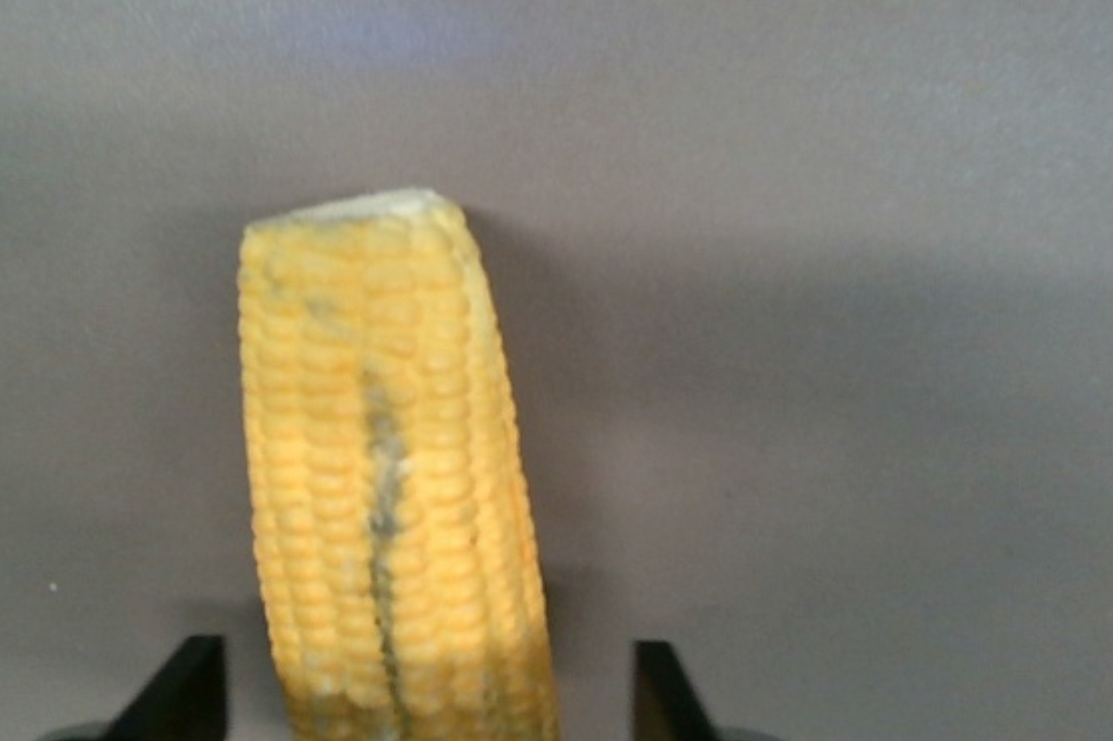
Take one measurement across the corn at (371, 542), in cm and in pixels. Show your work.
True size ≈ 4.3 cm
Endpoints: (255, 560), (530, 518)
Size in pixels = √((530 − 255)² + (560 − 518)²) = 278 px
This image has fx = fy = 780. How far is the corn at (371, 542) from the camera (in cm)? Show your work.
Distance = focal length × true size / size in pixels = 780 × 4.3 / 278 = 12.1 cm
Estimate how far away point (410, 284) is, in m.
0.109
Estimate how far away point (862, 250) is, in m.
0.141
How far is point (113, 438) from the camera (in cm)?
15.3
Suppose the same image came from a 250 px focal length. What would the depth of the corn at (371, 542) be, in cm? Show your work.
Distance = focal length × true size / size in pixels = 250 × 4.3 / 278 = 3.9 cm
